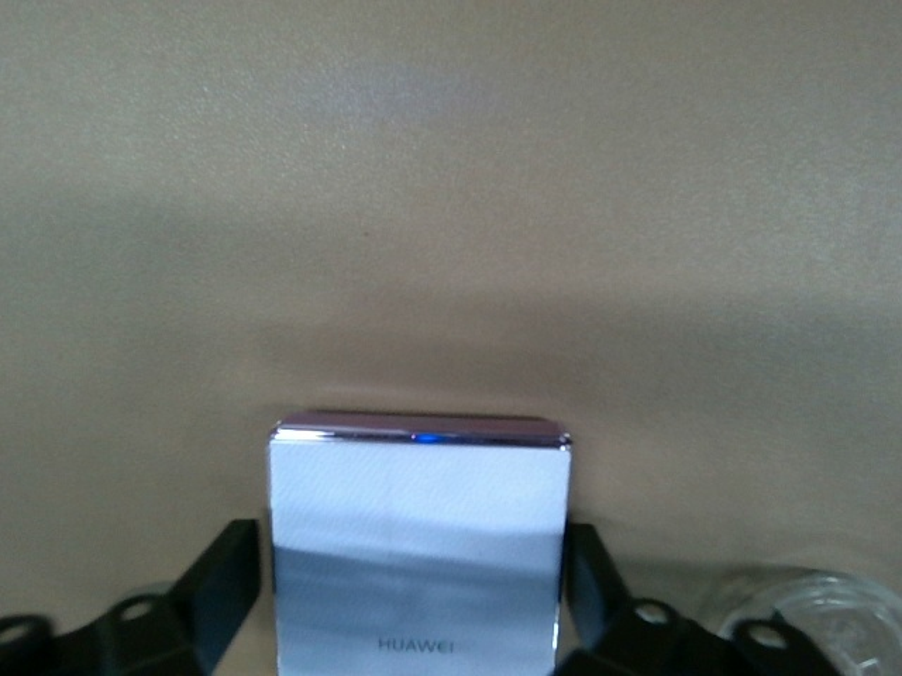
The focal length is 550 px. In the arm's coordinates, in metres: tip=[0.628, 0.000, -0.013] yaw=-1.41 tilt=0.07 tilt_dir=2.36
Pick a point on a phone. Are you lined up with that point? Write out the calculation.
Phone: pixel (420, 542)
Spot straight below the gripper: (418, 538)
Gap right in the image ≈ 0.003 m
Gap up in the image ≈ 0.014 m
Image right, in the arm's axes = (cos(yaw), sin(yaw)) = (cos(-1.41), sin(-1.41)) = (0.160, -0.987)
Image up, in the arm's axes = (-sin(yaw), cos(yaw)) = (0.987, 0.160)
Move = gap right × image right + gap up × image up = 0.003 × (0.160, -0.987) + 0.014 × (0.987, 0.160) = (0.014, -0.001) m
Target = tip + move = (0.628, 0.000) + (0.014, -0.001) = (0.642, -0.001) m
Length of the move = √(0.014² + (-0.001)²) = 0.014 m
Lined up (within 0.02 m)? 0.014 < 0.02, so yes
